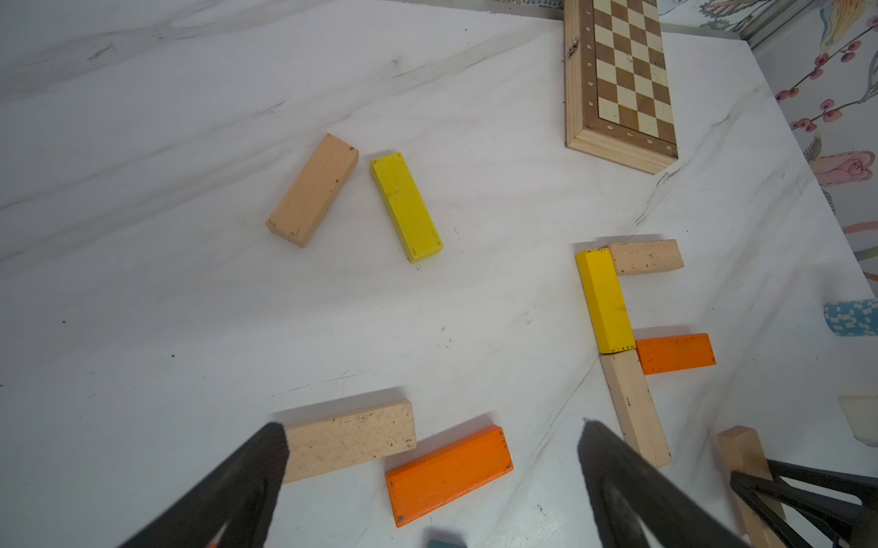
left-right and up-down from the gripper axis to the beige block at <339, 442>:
left: 6.2cm, down: 9.8cm
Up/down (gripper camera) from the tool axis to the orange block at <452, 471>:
down
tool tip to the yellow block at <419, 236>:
17.3cm
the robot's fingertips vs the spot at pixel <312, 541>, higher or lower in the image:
higher
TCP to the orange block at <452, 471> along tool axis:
6.8cm
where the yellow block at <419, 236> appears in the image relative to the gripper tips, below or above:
above
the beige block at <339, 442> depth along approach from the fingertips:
6.9cm
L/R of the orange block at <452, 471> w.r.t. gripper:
right
